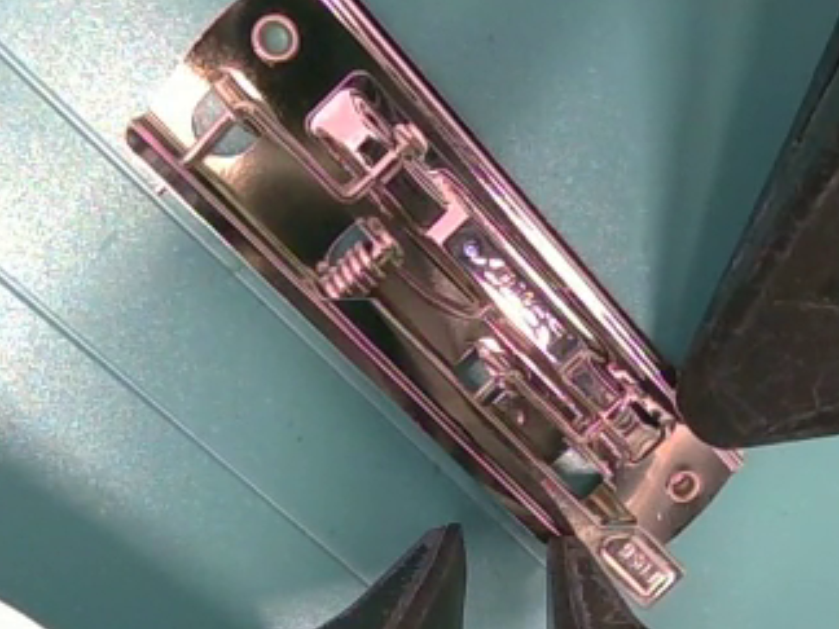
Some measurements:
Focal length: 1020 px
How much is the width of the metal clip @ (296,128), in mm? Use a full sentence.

The real-world width of the metal clip @ (296,128) is close to 32 millimetres.

